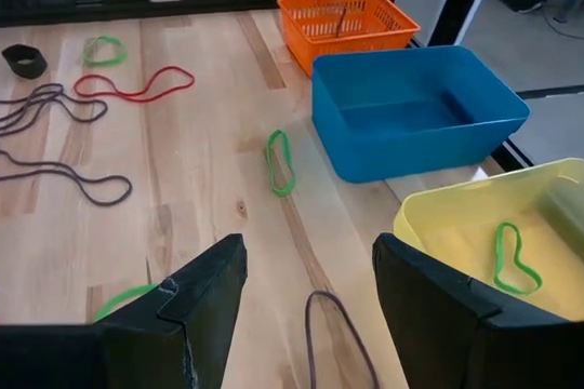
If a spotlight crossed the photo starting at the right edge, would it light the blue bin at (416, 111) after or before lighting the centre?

before

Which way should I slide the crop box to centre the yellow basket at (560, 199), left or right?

right

